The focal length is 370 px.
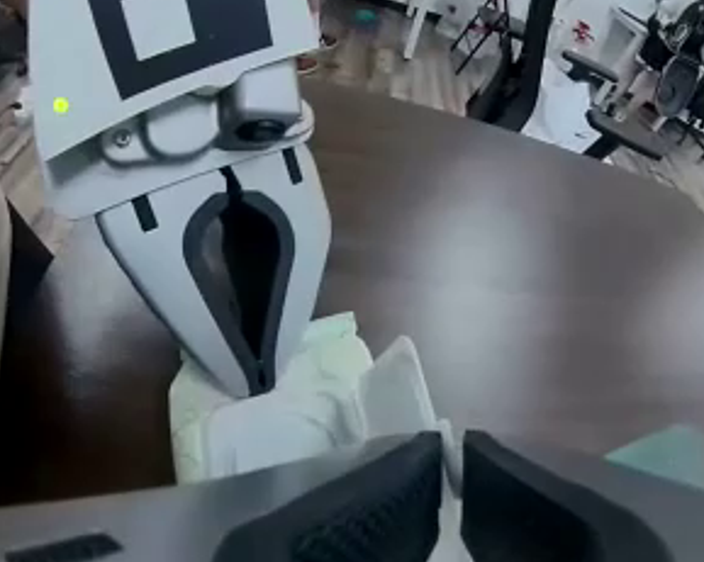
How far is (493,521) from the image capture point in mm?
80

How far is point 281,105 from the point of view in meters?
0.127

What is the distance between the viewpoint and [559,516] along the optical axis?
58 millimetres

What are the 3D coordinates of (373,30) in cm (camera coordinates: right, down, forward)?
(7.6, -181.3, 235.2)

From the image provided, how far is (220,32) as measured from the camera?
4.11 inches

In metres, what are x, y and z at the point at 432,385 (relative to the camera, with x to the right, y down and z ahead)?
(0.054, 0.074, 0.248)

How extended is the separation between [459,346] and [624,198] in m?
0.380

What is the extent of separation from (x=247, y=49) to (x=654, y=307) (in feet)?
1.413

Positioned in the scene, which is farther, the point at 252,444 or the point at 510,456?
the point at 252,444

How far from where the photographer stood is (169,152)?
125 millimetres

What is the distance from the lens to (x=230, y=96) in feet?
0.402

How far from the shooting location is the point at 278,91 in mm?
125

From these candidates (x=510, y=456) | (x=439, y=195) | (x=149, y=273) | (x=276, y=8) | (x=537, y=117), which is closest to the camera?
(x=510, y=456)

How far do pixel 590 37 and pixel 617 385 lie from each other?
10.936 ft

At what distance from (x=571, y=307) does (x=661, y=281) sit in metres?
0.171

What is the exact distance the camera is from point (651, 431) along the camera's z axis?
23.8 centimetres

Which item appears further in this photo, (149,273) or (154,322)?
(154,322)

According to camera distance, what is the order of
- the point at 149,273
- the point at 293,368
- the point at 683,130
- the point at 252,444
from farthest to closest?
1. the point at 683,130
2. the point at 293,368
3. the point at 252,444
4. the point at 149,273

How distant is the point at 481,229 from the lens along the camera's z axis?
336 mm

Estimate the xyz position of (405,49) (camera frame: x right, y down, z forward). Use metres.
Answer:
(0.289, -1.532, 2.158)

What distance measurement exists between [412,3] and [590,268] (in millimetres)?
3182

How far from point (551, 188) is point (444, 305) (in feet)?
0.794
